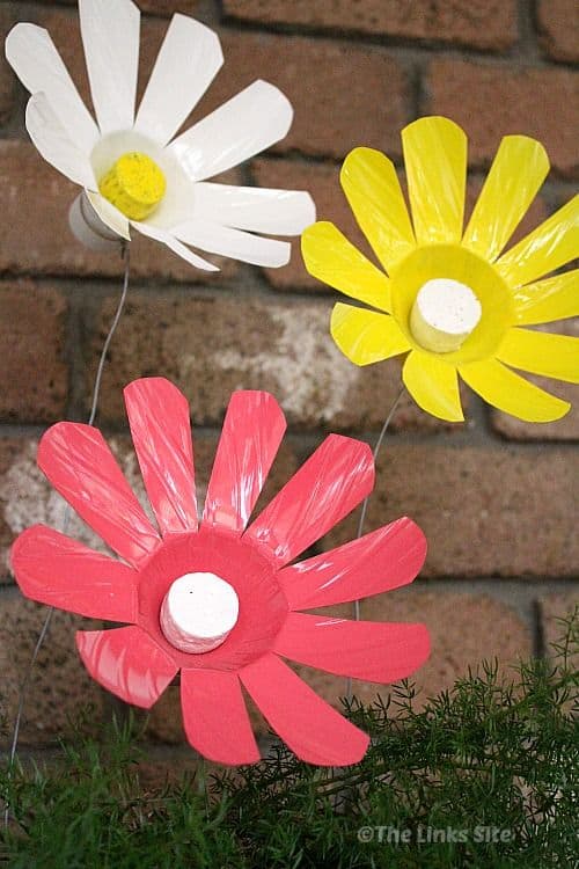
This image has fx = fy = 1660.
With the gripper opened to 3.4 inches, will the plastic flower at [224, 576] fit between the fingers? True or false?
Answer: False.
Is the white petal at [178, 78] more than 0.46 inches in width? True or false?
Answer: True.
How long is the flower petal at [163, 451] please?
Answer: 2.2 inches.
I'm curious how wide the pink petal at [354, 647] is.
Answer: 0.7 inches.
